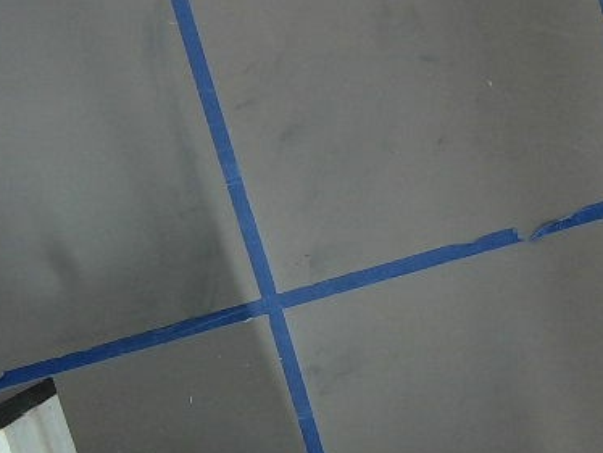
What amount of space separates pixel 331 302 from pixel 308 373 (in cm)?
4.7

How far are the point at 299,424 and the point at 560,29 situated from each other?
0.283 m

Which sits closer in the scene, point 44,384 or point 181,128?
point 44,384

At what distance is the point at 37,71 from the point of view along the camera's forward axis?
17.37 inches

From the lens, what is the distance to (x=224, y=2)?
437 mm

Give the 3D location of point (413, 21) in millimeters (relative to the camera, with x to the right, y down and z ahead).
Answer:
(65, -119, 438)

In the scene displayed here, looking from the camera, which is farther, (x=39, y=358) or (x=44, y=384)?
(x=39, y=358)

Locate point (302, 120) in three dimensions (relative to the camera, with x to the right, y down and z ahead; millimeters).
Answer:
(0, -63, 444)

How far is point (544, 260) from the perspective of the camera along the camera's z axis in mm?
453

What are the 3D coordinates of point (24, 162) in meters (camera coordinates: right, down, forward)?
(-0.166, -0.039, 0.447)

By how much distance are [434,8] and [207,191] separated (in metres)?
0.170

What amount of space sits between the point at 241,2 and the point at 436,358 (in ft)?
0.798

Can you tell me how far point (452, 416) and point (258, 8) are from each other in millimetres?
273

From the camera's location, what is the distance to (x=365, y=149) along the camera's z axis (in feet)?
1.463

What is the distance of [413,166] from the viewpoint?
1.466ft

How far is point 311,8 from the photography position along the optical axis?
1.434ft

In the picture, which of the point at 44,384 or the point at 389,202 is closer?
the point at 44,384

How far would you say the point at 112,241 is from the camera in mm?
452

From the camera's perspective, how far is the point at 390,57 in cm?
44.0

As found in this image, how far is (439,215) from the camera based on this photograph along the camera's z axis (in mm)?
450

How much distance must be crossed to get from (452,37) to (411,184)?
8.8cm
